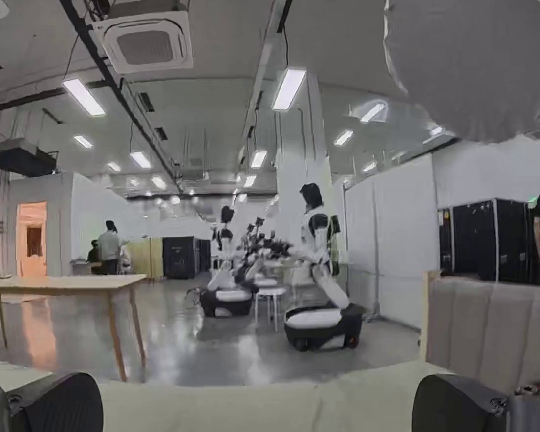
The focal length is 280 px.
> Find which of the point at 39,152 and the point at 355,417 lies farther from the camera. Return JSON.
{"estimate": "point at 39,152"}
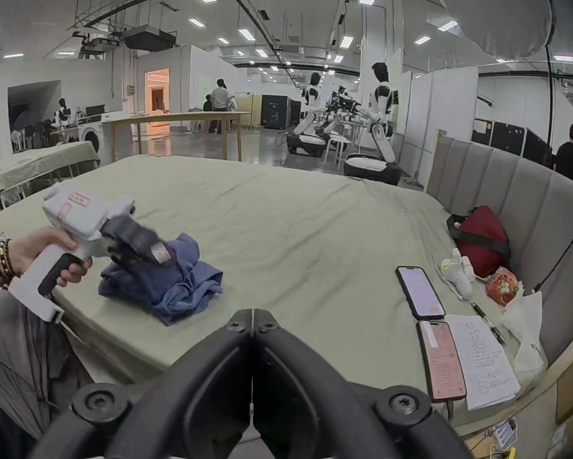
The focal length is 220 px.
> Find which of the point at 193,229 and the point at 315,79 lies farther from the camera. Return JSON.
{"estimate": "point at 315,79"}
